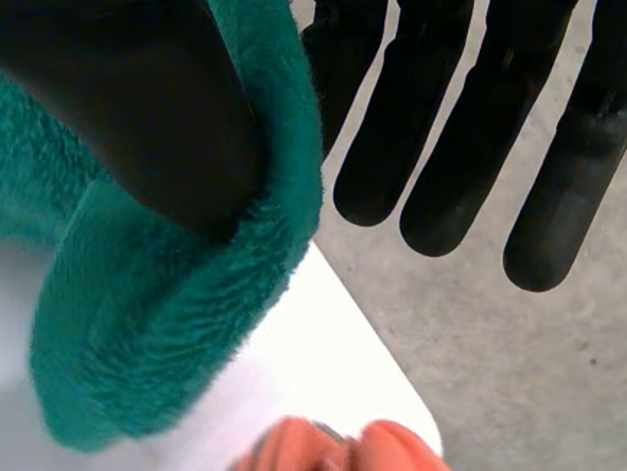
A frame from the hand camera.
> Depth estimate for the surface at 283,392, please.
Around 50.7 centimeters.
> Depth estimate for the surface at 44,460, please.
Around 31.9 centimeters.
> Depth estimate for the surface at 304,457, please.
Around 38.3 centimeters.
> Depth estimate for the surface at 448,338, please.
Around 69.3 centimeters.
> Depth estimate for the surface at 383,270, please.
Around 70.5 centimeters.
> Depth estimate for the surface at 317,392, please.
Around 54.7 centimeters.
